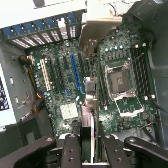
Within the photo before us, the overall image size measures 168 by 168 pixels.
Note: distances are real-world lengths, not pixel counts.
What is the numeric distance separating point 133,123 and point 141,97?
0.078 meters

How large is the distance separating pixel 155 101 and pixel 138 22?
226mm

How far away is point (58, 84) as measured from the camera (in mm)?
383

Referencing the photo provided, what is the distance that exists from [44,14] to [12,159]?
0.720 feet

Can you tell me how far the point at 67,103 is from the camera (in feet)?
1.266

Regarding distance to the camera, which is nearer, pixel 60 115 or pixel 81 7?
pixel 81 7

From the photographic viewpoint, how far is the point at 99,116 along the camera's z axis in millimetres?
395

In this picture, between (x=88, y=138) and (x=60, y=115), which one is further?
(x=60, y=115)

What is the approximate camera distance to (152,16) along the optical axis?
315 mm

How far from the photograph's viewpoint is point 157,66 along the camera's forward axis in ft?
1.191

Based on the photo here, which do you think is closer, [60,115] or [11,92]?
[11,92]

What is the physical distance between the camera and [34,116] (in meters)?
0.281

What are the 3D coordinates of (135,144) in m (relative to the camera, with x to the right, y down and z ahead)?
(0.036, 0.042, 0.096)

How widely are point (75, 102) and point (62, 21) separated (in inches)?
8.39

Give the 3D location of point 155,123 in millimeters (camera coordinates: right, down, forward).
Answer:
(217, 120, 418)

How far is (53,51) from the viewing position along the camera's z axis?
1.235 ft

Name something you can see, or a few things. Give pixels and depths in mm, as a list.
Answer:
- gpu [88, 118]: 130 mm

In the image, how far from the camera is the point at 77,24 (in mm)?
277
